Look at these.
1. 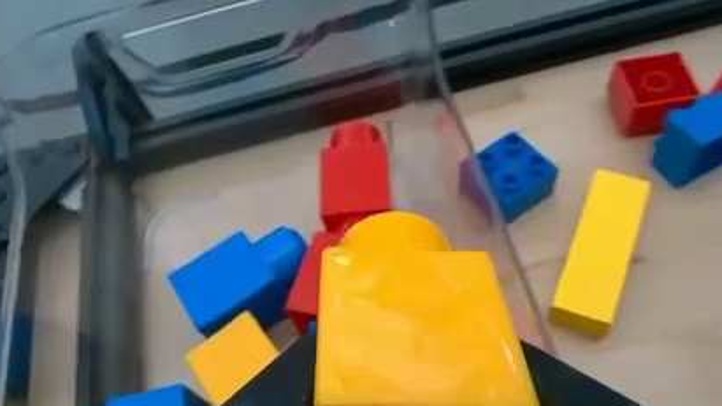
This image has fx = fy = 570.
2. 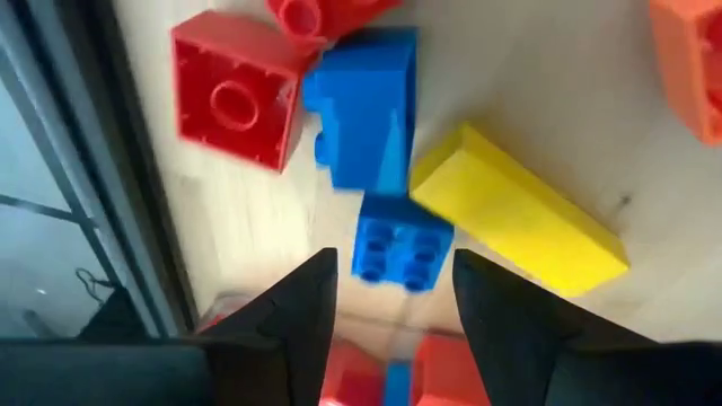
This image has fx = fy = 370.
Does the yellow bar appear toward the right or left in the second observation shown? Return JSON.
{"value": "right"}
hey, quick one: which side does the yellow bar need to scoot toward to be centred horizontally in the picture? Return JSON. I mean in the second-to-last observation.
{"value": "left"}
